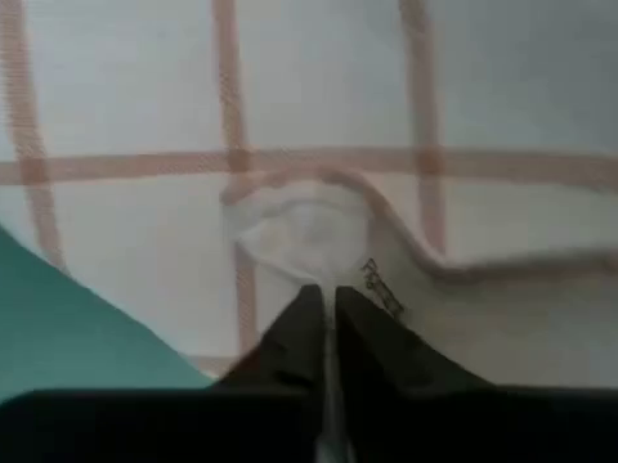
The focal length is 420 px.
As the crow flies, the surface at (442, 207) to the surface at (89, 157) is 0.11 m.
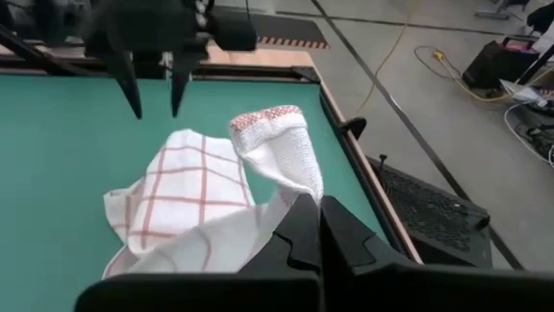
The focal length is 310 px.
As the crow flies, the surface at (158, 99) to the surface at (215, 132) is 0.14 m.
